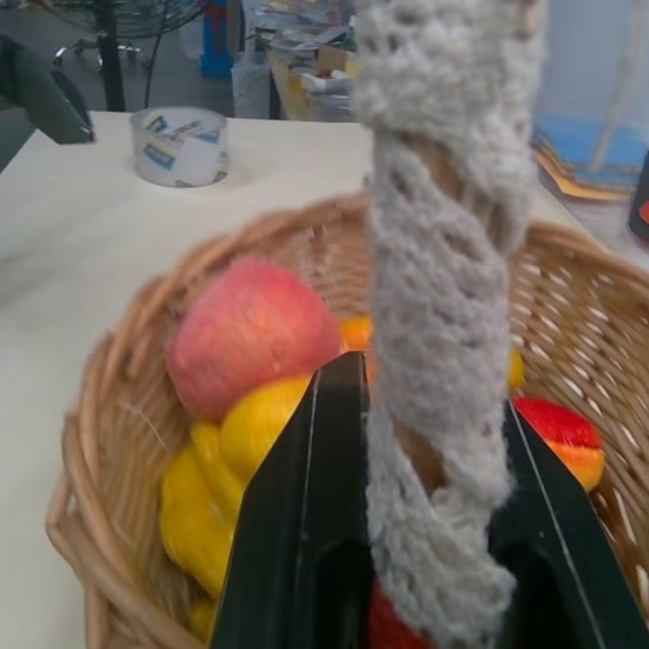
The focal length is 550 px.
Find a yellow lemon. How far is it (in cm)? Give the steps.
Pixel: (260, 414)
Opposite edges: (227, 465), (281, 380)
Apparent size = sqrt((281 - 227)^2 + (465 - 380)^2) = 101 px
Real size ≈ 3.0 cm
Distance from the camera = focal length * real size / apparent size = 550 * 3.0 / 101 = 16.3 cm
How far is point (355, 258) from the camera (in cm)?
25.4
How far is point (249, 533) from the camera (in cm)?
6.2
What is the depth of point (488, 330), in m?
0.059
